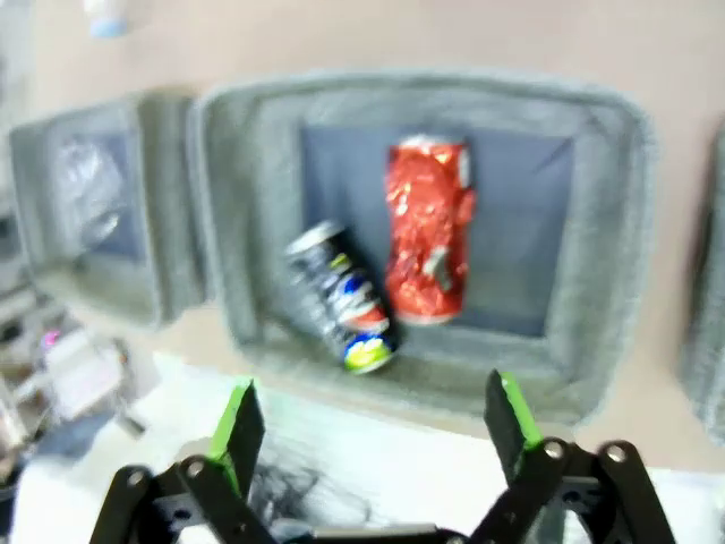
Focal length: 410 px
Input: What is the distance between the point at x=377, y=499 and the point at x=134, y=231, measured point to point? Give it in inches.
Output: Approx. 22.2 inches.
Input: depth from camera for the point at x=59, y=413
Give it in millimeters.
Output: Approx. 1876 millimeters.
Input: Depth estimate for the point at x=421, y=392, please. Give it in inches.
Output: Approx. 11.6 inches.
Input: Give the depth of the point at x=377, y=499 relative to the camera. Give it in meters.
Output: Approx. 0.648 meters.
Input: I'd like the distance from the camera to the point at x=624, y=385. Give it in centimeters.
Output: Approx. 29.3 centimeters.
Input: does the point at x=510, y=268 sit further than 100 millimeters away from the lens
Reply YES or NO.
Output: YES.
